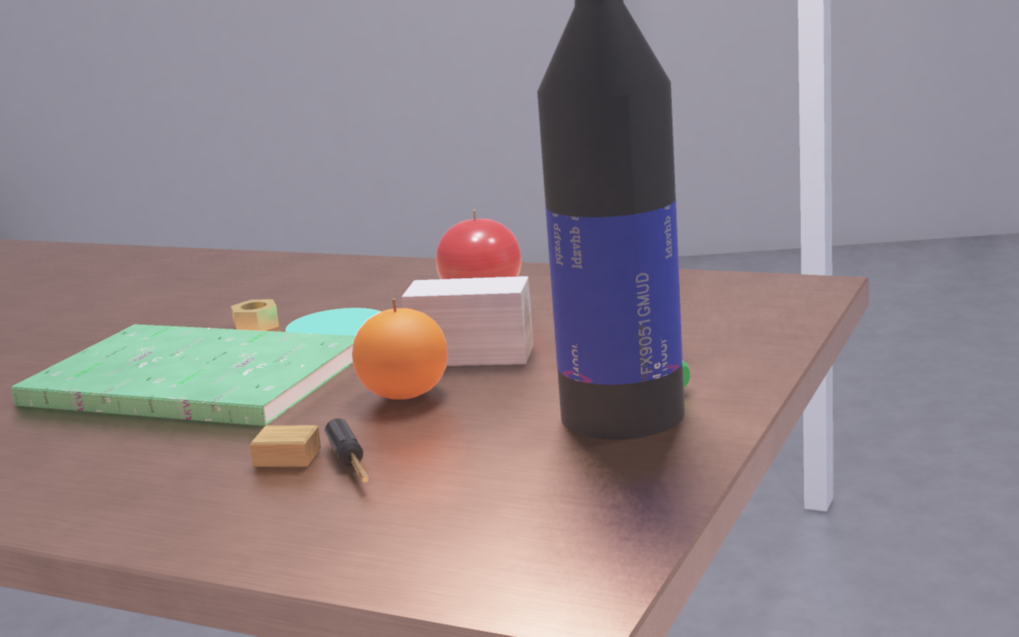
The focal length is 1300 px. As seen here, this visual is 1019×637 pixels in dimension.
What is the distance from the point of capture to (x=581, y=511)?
0.785 meters

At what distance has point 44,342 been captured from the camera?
1207mm

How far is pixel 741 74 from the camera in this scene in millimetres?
3899

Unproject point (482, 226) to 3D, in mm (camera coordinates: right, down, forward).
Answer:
(-25, -85, 1199)

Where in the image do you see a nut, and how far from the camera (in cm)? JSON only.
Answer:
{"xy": [255, 315], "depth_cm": 117.6}

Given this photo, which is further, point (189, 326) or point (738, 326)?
point (189, 326)

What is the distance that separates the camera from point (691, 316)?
1128mm

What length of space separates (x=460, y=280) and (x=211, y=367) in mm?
213

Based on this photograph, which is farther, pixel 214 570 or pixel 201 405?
pixel 201 405

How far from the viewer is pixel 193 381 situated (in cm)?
102.0

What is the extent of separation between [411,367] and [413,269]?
0.405 meters

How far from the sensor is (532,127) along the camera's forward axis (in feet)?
13.011

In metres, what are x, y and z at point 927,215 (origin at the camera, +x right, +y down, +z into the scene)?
(1.289, -0.318, 4.012)

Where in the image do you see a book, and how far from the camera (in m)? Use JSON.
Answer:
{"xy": [191, 373], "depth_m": 1.039}

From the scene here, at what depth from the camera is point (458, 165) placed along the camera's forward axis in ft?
13.148

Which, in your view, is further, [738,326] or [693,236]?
[693,236]

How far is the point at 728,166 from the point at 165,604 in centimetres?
340.3

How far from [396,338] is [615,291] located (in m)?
0.187

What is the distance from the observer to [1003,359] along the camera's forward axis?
3.000m
